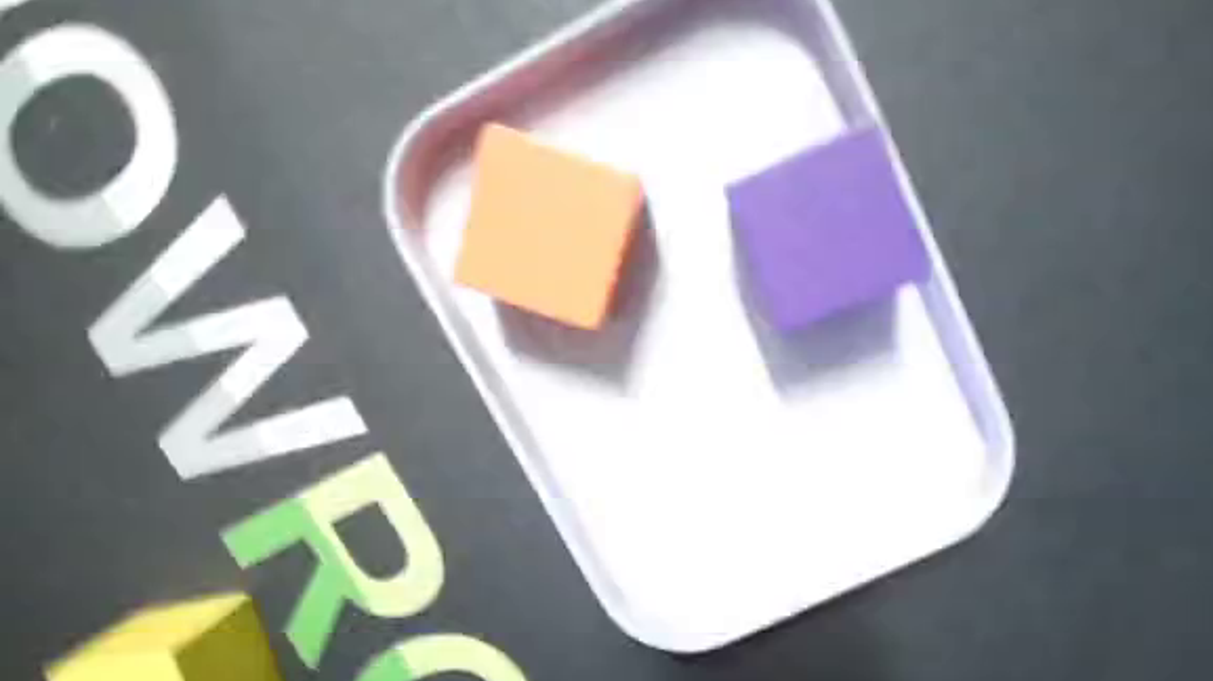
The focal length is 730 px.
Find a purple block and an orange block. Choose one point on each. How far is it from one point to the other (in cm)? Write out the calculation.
Purple block: at (831, 228), depth ≈ 10.4 cm
Orange block: at (549, 228), depth ≈ 10.7 cm
Difference in the image plane ≈ 4.1 cm
Depth difference = 10.7 - 10.4 = 0.3 cm
Straight-line distance = sqrt(difference in the image plane^2 + depth difference^2) = sqrt(4.1^2 + 0.3^2) = 4.1 cm
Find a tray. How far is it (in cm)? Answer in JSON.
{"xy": [757, 482], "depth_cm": 14.0}
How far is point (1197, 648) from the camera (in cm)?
15.0
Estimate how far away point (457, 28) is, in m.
0.123
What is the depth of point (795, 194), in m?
0.104
